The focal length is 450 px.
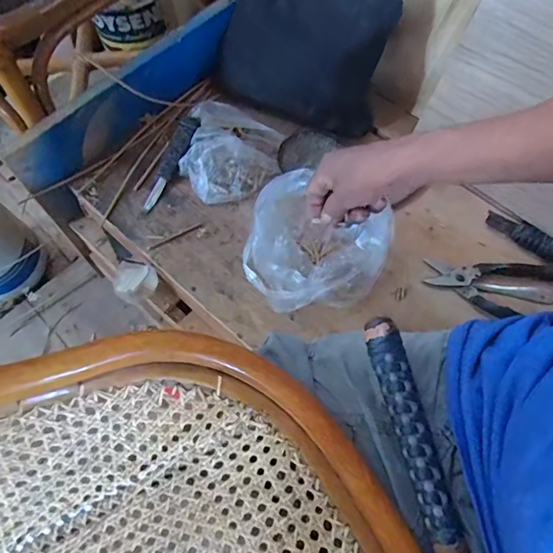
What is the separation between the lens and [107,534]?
1.187ft

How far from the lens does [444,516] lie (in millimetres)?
319

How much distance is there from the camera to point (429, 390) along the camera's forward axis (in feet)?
1.211

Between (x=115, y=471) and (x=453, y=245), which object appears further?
(x=453, y=245)

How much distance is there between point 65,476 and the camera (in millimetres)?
357

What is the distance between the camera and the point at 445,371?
1.248 feet

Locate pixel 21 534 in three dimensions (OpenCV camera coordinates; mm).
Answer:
(-210, 212, 367)

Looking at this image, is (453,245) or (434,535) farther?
(453,245)

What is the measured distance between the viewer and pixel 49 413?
0.335m

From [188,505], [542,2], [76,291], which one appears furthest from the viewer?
[76,291]

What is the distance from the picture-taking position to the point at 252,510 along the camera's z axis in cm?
35.0

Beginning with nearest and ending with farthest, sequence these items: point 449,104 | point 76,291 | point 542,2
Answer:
1. point 542,2
2. point 449,104
3. point 76,291

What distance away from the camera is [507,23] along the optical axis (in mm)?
487

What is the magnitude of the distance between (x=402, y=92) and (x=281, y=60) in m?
0.182

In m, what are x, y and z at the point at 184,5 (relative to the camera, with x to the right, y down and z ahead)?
(-0.181, -0.531, 0.876)

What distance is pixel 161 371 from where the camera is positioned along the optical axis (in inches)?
13.91

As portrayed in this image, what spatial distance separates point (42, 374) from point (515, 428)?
0.333m

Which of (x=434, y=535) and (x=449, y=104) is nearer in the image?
(x=434, y=535)

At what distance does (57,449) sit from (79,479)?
0.034 metres

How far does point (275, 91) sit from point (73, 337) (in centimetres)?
55.4

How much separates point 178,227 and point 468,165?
0.346m

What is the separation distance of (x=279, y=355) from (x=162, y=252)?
236 millimetres

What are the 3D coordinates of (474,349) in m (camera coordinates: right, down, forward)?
(0.174, 0.064, 0.392)
